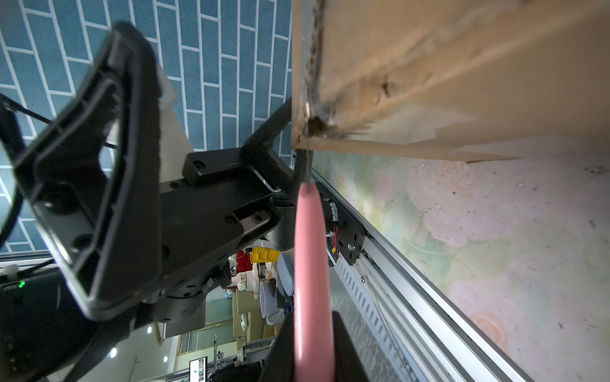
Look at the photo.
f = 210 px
the depth at the point at (484, 306)?
A: 26.5 cm
B: 18.6 cm
C: 9.1 cm
D: 13.0 cm
Answer: B
Compute the depth of the point at (268, 39) in camera coordinates.
A: 12.7 cm
B: 6.2 cm
C: 53.2 cm
D: 26.0 cm
Answer: C
Estimate the distance from the camera to the point at (224, 22).
A: 48.9 cm
B: 78.5 cm
Answer: A
How far does the camera sit from the point at (427, 336)?
A: 23.8 cm
B: 16.4 cm
C: 34.5 cm
Answer: A
